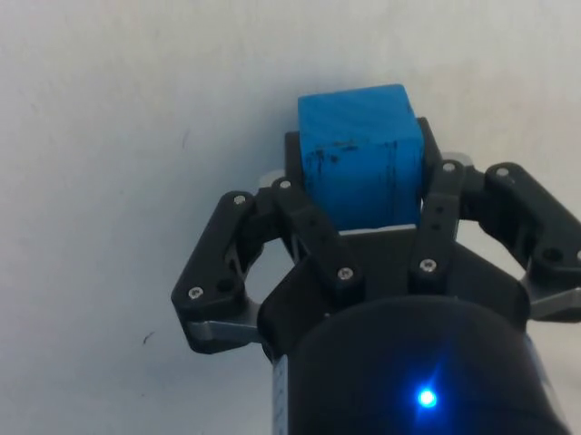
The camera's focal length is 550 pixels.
what is distance of the white cloth at <135, 136> to the camera
(Unit: meters) Use a full sentence. -> The z-distance from the camera to the white cloth at <135, 136> is 0.319m.
Checking: how far is the spot at pixel <73, 207> from my camera right now in meters? Use a full sentence. -> The spot at pixel <73, 207> has a depth from the camera of 0.348m.
How far off is the spot at pixel <100, 88> from whoever took this picture in meters? Use a full sentence. -> The spot at pixel <100, 88> appears at a camera distance of 0.302m.
For this image, determine the depth of the spot at pixel <174, 69>. (Unit: meters) Use a full sentence. -> The spot at pixel <174, 69> has a depth from the camera of 0.296m.
Depth of the spot at pixel <144, 30> from the viewer in meters? Use a full sentence. -> In camera coordinates, the spot at pixel <144, 30> has a depth of 0.284m.
i need the depth for the spot at pixel <387, 56>
(Unit: meters) Use a full sentence. -> From where the picture was taken, the spot at pixel <387, 56> is about 0.294m away.
